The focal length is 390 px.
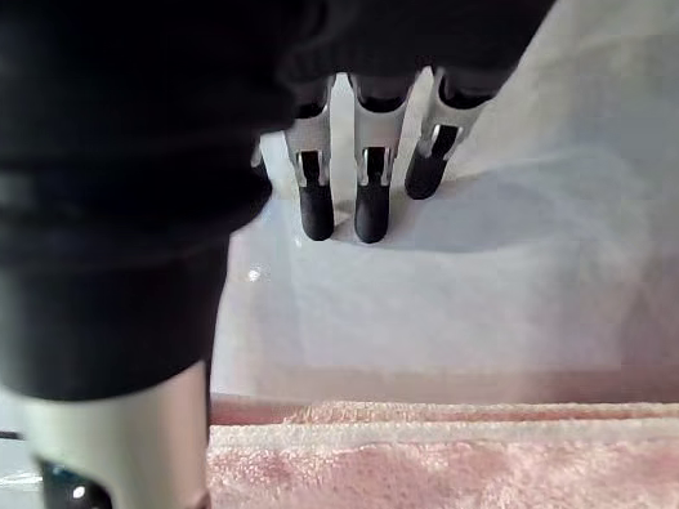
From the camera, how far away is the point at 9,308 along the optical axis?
0.047 metres

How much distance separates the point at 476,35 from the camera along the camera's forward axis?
0.070 metres

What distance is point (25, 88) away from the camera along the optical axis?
0.039m

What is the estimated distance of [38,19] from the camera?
3.7 cm

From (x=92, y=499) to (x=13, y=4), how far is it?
6.5cm

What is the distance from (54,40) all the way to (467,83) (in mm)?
78

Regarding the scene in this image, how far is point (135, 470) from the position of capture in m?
0.059

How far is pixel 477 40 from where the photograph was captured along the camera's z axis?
0.234 feet

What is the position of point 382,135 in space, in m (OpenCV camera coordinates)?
(0.013, -0.037, 0.126)

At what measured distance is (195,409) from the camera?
2.53 inches

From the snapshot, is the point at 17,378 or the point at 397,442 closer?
the point at 17,378

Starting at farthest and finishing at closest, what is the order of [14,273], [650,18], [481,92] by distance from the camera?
[650,18], [481,92], [14,273]

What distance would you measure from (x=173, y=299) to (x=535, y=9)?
0.241 ft

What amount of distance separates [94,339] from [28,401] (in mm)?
15

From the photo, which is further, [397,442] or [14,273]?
[397,442]

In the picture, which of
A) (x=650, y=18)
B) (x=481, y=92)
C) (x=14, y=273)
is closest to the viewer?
(x=14, y=273)

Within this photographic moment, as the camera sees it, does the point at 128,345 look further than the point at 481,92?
No

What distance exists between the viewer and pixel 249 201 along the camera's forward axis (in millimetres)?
58

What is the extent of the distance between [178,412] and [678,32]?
19.3cm

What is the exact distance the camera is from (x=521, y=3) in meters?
0.066

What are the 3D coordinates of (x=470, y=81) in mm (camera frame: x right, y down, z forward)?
(28, -37, 88)

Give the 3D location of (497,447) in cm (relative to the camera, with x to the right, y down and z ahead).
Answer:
(5.9, 7.2, 14.5)
